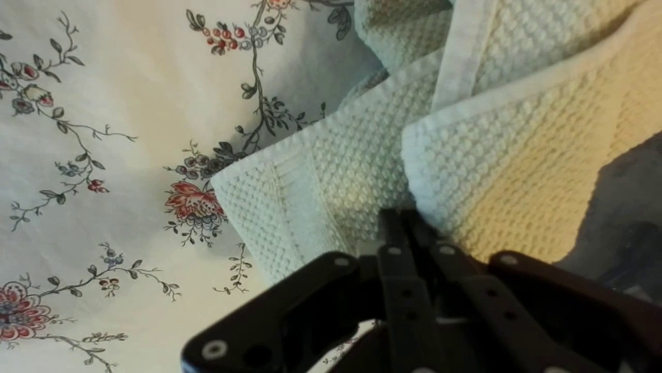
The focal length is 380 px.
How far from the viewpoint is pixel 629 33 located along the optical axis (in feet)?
0.413

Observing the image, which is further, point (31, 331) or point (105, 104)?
point (31, 331)

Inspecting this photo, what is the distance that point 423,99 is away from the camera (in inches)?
6.31

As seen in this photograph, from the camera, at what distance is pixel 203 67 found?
188mm

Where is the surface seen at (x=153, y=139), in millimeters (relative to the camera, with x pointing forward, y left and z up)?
(201, 96, 26)

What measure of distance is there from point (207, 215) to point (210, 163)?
3.7 cm

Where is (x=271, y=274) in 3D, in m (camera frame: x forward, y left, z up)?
(0.201, 0.033, -0.045)

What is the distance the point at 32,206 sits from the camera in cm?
19.9

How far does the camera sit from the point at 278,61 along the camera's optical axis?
0.653ft

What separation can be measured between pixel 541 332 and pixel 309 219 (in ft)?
0.371

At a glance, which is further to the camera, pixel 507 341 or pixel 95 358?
pixel 95 358

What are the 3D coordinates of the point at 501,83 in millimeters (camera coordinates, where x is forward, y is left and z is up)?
(131, -58, 37)

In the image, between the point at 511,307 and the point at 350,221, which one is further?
the point at 350,221

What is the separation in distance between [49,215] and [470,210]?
21.4cm

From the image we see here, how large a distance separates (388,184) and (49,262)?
0.201 metres

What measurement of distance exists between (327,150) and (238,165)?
5.2 cm

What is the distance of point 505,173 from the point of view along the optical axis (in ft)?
0.449

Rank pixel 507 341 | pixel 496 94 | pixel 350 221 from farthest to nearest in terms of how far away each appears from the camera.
pixel 350 221 → pixel 496 94 → pixel 507 341

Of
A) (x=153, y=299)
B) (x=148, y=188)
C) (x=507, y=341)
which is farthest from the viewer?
(x=153, y=299)

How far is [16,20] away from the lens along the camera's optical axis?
154 millimetres

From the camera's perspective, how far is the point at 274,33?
190 millimetres

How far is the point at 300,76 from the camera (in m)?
0.208

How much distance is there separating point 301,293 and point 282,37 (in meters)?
0.138
